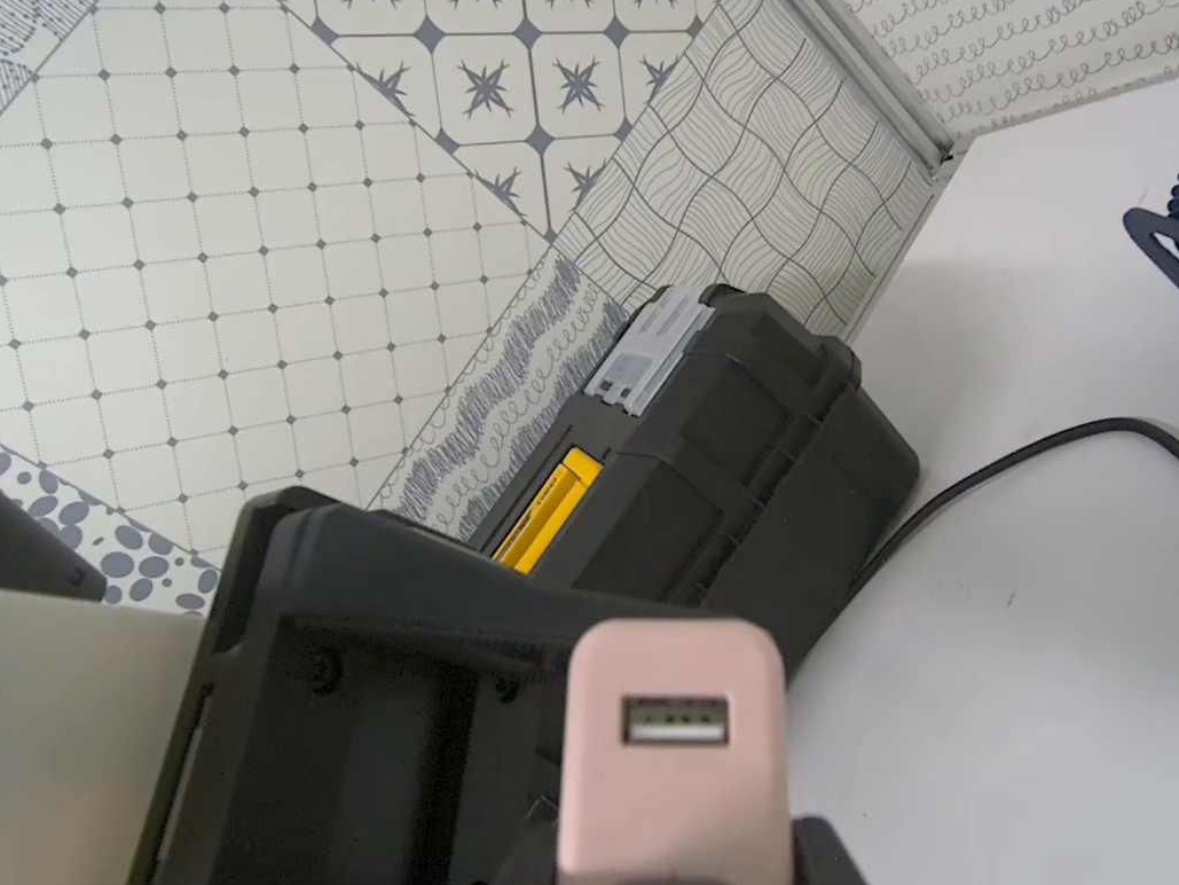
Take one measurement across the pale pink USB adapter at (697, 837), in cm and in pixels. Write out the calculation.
Actual size ≈ 2.4 cm
Edge pixels: (558, 833), (790, 840)
Apparent size = √((790 − 558)² + (840 − 833)²) = 232 px
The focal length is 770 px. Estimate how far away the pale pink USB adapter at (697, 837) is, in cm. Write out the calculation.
Depth = focal length × actual size / apparent size = 770 × 2.4 / 232 = 8.0 cm
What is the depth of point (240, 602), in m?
0.140
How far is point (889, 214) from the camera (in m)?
0.829
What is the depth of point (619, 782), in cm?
8.2
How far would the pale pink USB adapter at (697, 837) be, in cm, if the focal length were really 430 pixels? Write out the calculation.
Depth = focal length × actual size / apparent size = 430 × 2.4 / 232 = 4.4 cm
